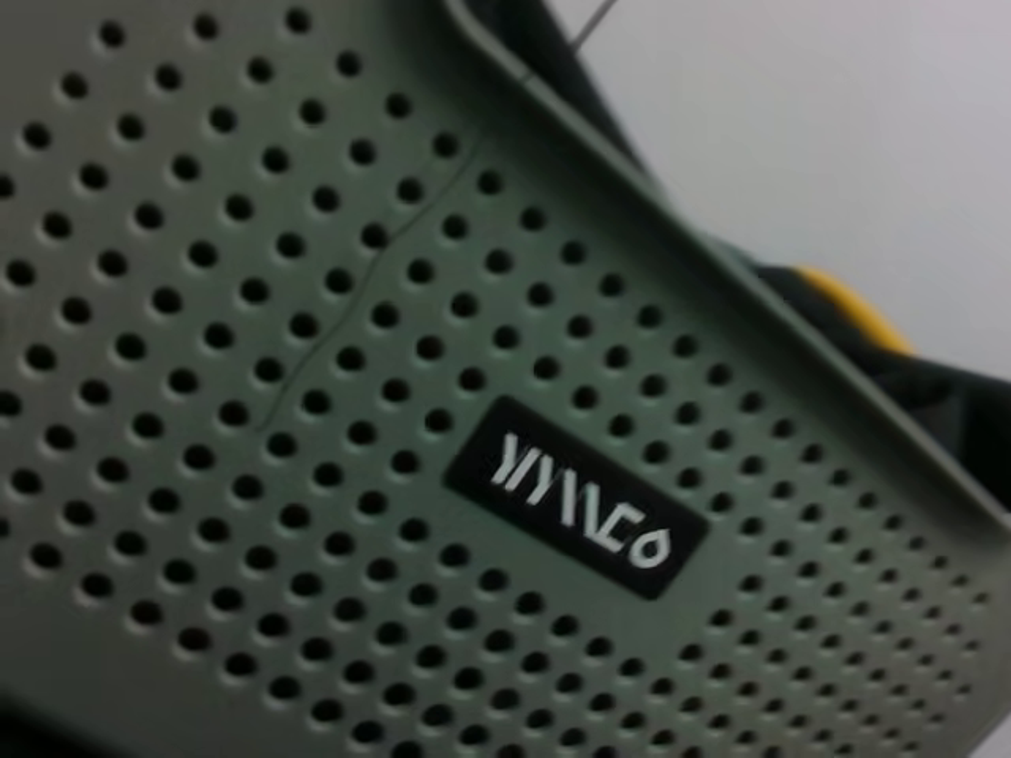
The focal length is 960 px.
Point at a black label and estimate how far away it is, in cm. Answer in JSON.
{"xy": [525, 469], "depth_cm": 18.0}
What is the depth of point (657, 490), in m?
0.190
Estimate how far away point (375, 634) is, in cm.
18.2
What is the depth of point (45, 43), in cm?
14.5
